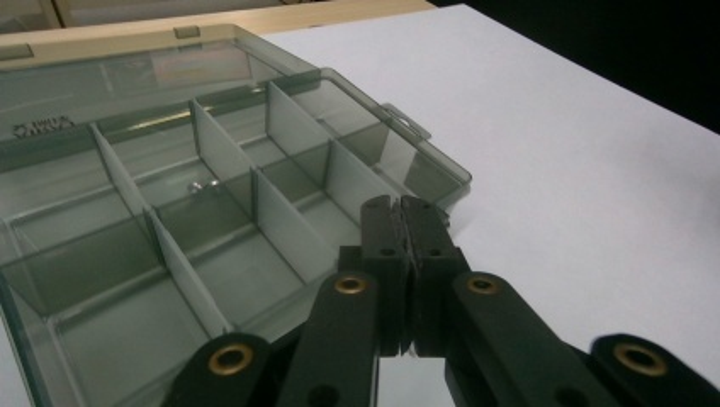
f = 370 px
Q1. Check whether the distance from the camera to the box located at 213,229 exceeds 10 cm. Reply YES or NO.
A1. YES

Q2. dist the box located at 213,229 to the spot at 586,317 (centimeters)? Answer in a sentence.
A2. The distance separating the box located at 213,229 and the spot at 586,317 is roughly 20.9 cm.

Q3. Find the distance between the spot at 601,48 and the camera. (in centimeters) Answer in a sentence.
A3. From the lens, the spot at 601,48 is about 72.4 cm away.

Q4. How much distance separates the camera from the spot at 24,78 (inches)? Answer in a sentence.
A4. The spot at 24,78 sits 9.3 in from the camera.

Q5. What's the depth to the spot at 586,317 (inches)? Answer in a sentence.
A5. Seen from the camera, the spot at 586,317 lies at a depth of 8.2 in.

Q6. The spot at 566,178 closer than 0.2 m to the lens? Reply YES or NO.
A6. NO

